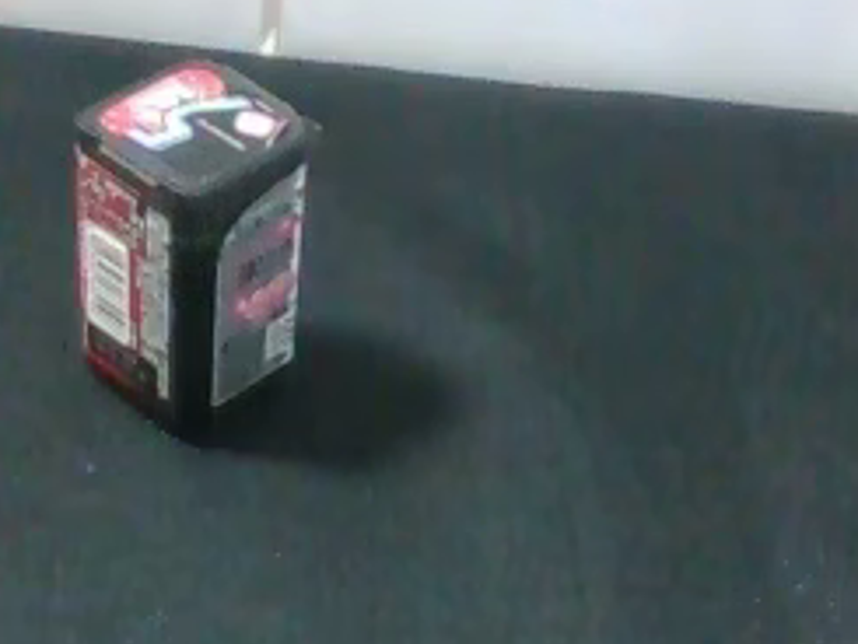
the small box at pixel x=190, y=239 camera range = 0.487 m
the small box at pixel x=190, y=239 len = 0.088 m
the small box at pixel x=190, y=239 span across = 0.053 m
